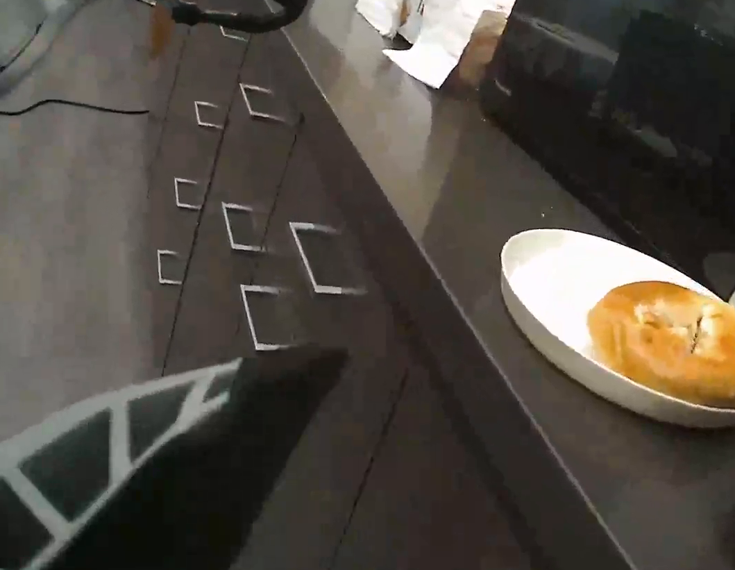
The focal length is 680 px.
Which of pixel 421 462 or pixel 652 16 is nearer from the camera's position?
pixel 421 462

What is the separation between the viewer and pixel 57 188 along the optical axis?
2.087m

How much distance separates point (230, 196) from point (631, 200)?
23.23 inches

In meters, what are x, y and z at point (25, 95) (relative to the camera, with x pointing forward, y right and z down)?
(2.515, -1.244, -0.652)

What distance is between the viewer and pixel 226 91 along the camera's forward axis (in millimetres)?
1065

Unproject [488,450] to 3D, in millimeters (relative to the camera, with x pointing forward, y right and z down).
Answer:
(333, 55, 81)

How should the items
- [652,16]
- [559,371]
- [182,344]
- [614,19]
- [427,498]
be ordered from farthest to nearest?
[182,344]
[614,19]
[652,16]
[427,498]
[559,371]

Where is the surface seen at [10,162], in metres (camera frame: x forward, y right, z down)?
(2.127, -1.077, -0.346)

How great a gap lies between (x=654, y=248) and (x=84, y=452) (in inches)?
19.21

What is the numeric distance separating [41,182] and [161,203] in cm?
70.5

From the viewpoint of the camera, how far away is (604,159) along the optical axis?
1.831 feet

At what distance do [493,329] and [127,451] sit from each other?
11.56 inches

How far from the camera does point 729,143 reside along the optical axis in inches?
17.03

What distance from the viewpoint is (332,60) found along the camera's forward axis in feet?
2.488

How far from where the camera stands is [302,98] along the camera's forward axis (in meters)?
0.687

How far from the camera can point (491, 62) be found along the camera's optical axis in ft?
2.435

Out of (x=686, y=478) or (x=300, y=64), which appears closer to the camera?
(x=686, y=478)

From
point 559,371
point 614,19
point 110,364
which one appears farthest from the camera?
point 110,364

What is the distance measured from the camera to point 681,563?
0.249 meters

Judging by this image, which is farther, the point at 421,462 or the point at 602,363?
the point at 421,462

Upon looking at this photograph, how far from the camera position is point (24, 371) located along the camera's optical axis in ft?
4.810

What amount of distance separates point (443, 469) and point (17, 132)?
2307 millimetres

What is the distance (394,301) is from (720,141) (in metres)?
0.260
